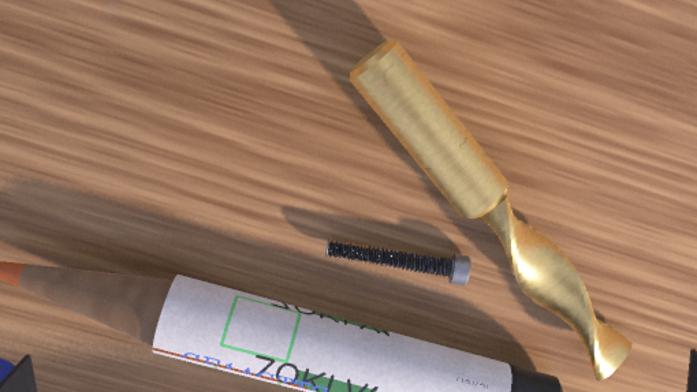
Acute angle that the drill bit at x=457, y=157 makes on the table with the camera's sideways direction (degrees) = 50
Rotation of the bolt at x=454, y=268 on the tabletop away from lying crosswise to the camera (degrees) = 10
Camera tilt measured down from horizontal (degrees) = 73
